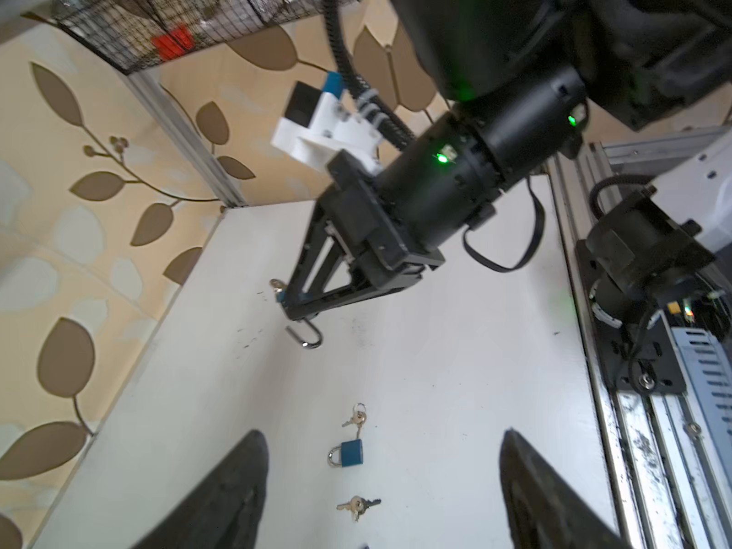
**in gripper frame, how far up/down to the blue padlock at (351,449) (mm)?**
251 mm down

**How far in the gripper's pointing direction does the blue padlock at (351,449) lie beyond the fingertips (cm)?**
18.0 cm

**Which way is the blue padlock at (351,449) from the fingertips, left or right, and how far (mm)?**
39 mm left

